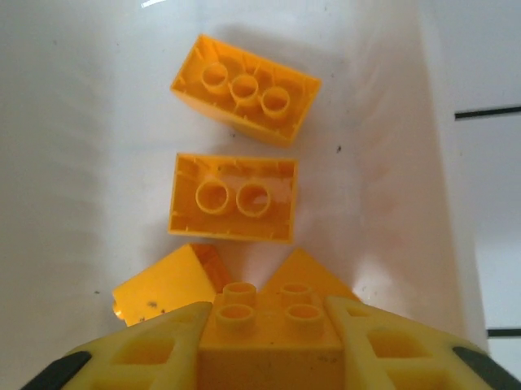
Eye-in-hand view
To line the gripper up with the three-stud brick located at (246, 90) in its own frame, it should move 1 cm left and 5 cm up.
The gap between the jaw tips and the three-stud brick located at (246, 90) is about 10 cm.
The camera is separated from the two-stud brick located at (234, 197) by 12 cm.
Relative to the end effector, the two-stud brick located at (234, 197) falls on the left.
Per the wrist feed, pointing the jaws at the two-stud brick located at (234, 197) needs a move up.
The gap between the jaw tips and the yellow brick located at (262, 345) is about 3 cm.
